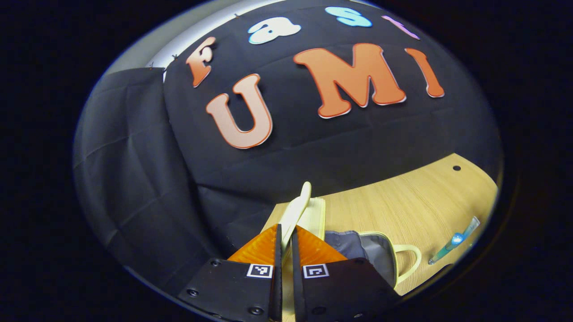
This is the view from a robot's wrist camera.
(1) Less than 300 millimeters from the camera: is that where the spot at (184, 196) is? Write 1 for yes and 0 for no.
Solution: 0
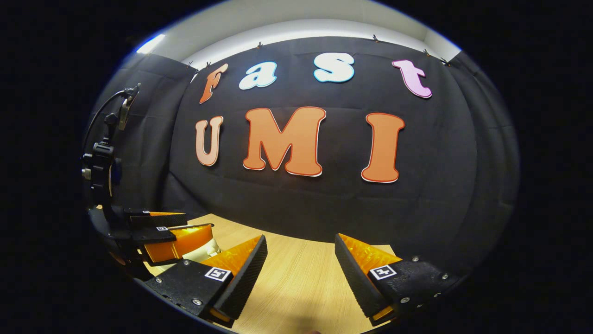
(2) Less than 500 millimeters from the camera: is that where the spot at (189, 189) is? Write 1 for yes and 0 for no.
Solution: 0
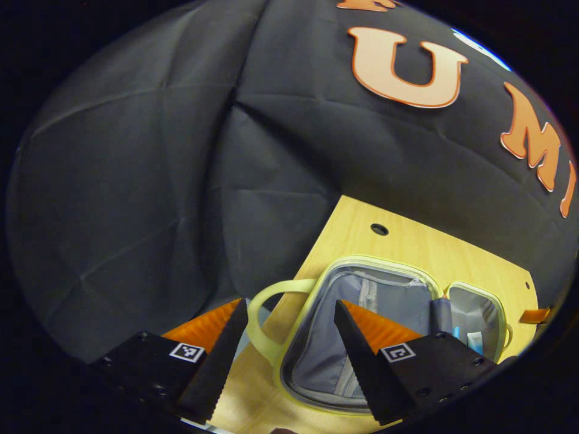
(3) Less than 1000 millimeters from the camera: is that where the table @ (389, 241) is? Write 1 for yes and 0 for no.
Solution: 1
